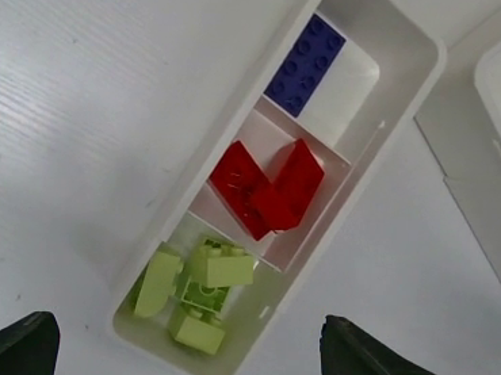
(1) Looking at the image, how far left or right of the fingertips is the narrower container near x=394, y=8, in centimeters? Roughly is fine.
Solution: I'd say 12cm right.
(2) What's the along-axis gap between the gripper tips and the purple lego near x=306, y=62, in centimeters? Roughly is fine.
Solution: 26cm or so.
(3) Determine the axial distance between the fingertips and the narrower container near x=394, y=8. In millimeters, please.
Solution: Roughly 243mm ahead of the tips.
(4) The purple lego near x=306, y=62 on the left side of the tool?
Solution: nope
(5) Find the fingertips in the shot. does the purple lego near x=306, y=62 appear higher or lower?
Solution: The purple lego near x=306, y=62 is higher in the shot.
